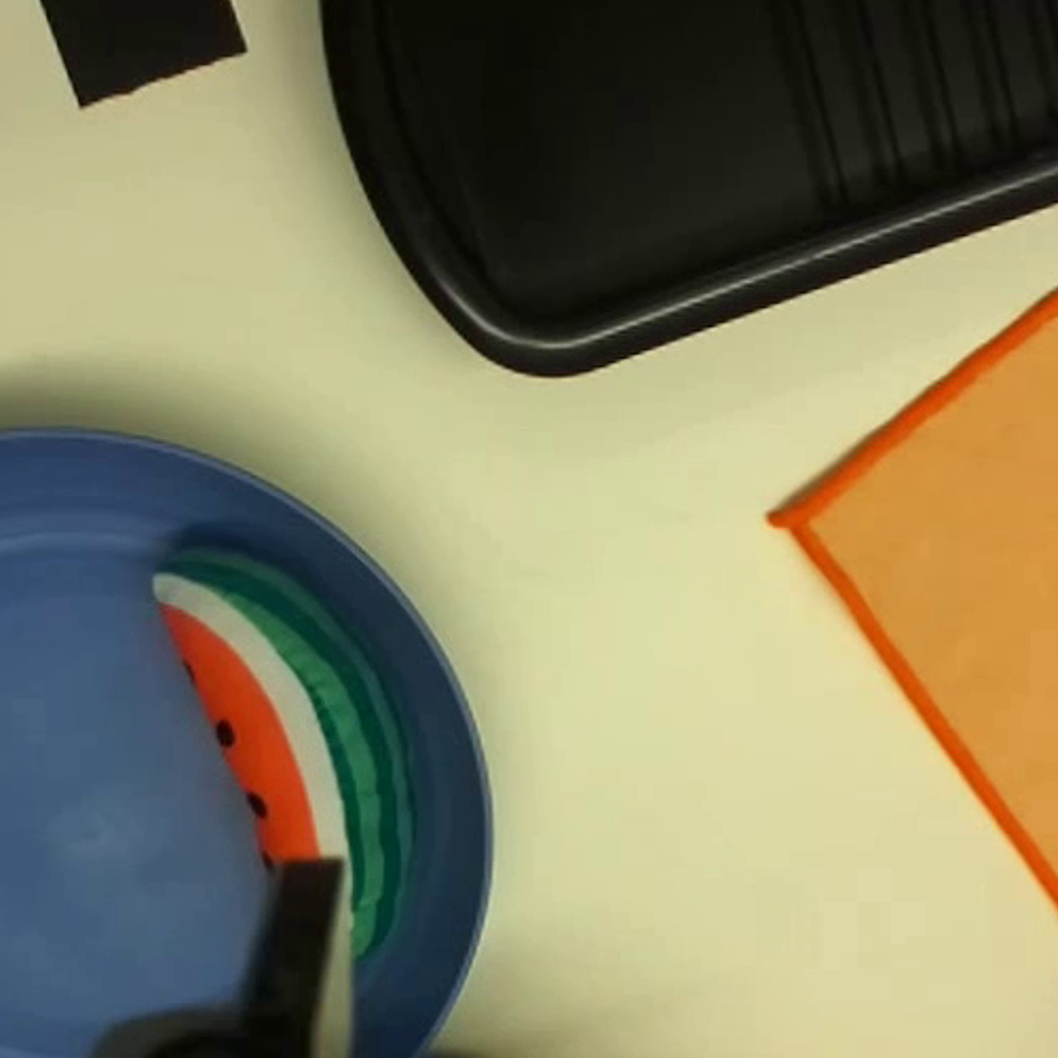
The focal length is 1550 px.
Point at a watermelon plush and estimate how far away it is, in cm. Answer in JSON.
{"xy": [277, 666], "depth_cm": 43.0}
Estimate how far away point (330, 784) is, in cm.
43.1
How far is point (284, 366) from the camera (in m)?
0.460
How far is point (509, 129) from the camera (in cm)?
44.3
